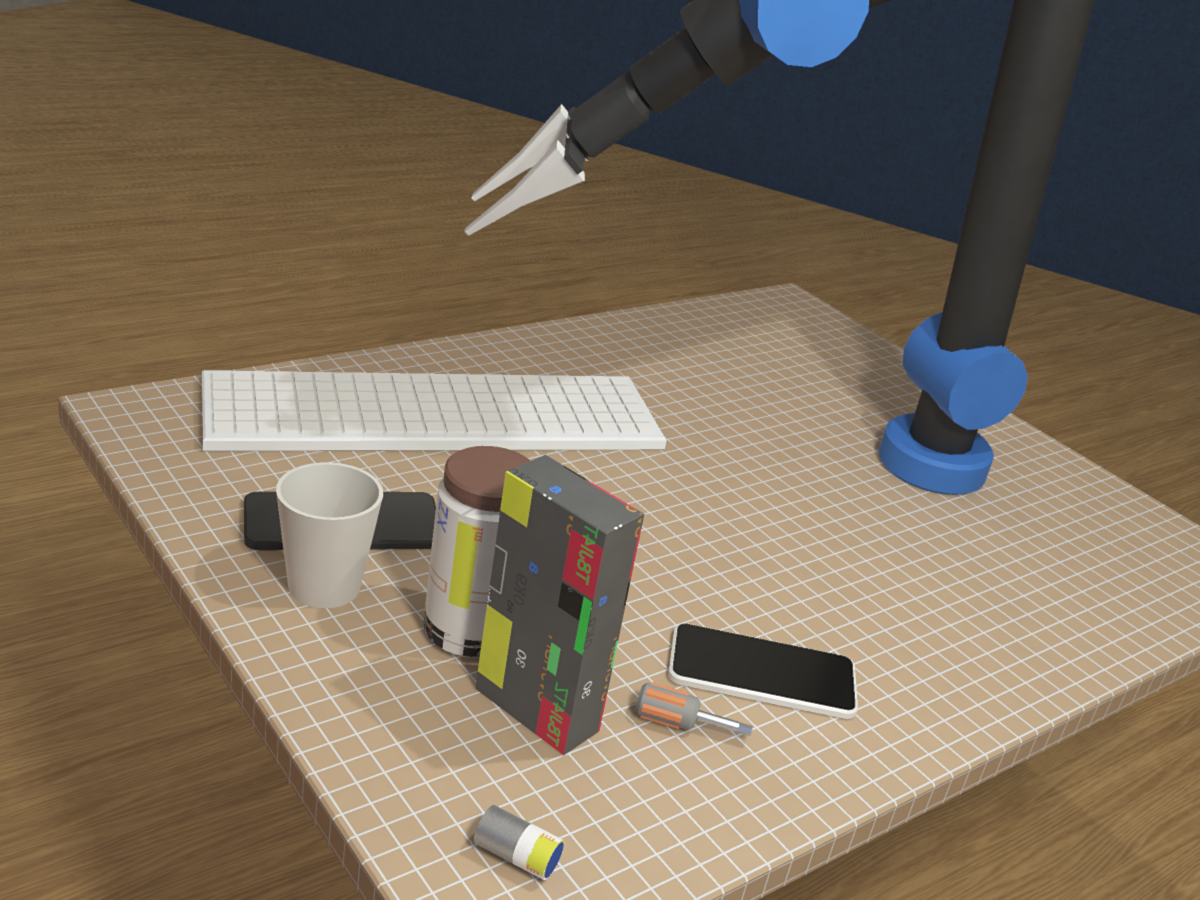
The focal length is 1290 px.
Give me the depth of the cup at (x=327, y=542). Reply in plain English.
Answer: That's 0.94 m.
Where along the depth axis is the keyboard at (x=422, y=412), counting from the camera? Reply in plain English.
Answer: Its depth is about 1.23 m.
2 m — is the jar at (x=465, y=546) closer than that to the camera?
Answer: Yes
Farther one, the spot at (x=497, y=385) or the battery at (x=519, y=842)? Reply in plain English.
Answer: That would be the spot at (x=497, y=385).
What's the camera's distance to the spot at (x=814, y=672)? Reply in plain English.
Answer: Roughly 1.00 m from the viewpoint.
How far away does the spot at (x=236, y=381) sit from the point where this was shot? Reply in plain English.
Answer: Roughly 1.22 m from the viewpoint.
Please tell me the depth of the spot at (x=773, y=303) as seen from the camera. Reply in plain English.
Answer: Somewhere near 1.64 m.
Which sits in front relative to the camera, the spot at (x=594, y=58) or the spot at (x=287, y=374)? Reply in plain English.
Answer: The spot at (x=287, y=374), I think.
